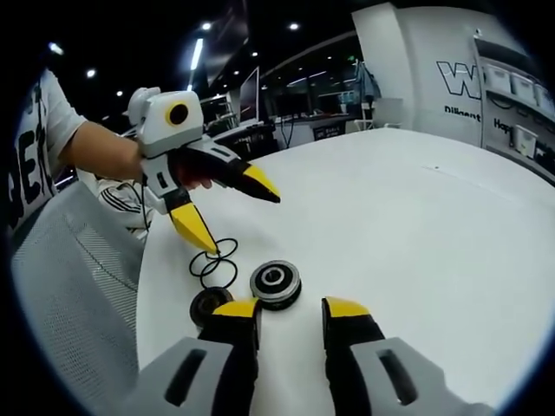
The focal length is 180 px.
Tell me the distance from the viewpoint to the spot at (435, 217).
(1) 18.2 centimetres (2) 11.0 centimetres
(1)
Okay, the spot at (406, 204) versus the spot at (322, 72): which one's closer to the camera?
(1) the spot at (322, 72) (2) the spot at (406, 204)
(2)
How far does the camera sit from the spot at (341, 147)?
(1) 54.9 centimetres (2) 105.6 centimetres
(1)
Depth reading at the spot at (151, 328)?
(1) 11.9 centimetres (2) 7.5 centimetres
(1)
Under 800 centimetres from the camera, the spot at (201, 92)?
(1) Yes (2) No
(1)
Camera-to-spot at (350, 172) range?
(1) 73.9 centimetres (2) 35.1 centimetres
(2)
